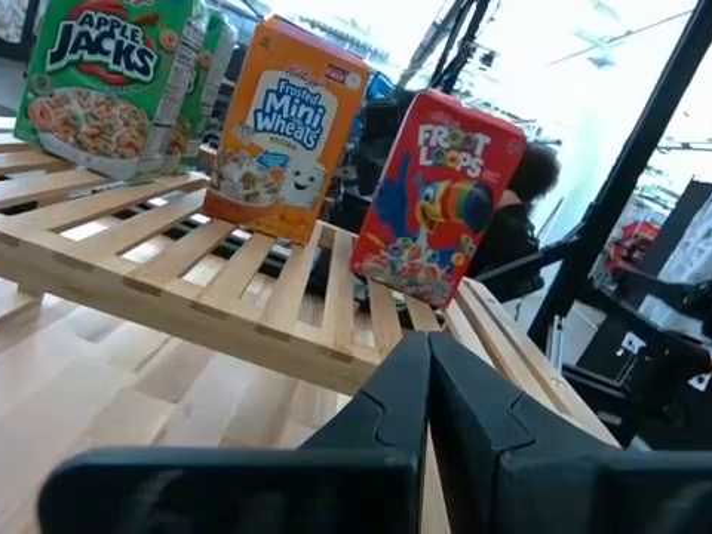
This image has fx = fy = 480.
- point (680, 55) observed depth (cm): 65.4
- camera distance difference point (594, 353) vs point (252, 86) (cm): 299.3
- depth reading for point (288, 485) (cm): 3.5
- d(point (659, 229), point (680, 55)) (cm): 313.7
- point (659, 229) distance to camera (cm): 328.5
